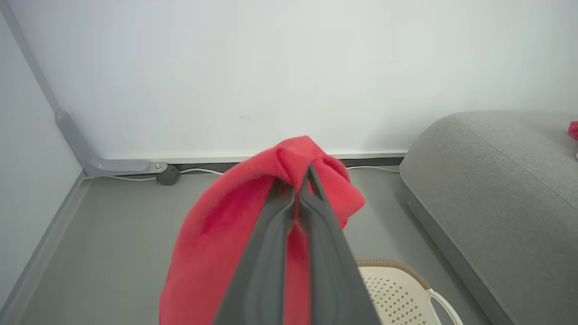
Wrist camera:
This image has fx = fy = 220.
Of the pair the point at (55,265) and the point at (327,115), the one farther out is the point at (327,115).
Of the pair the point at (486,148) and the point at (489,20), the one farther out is the point at (489,20).
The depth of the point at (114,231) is 0.471m.
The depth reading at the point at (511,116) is 0.525m.
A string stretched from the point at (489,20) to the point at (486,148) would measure 0.340m.
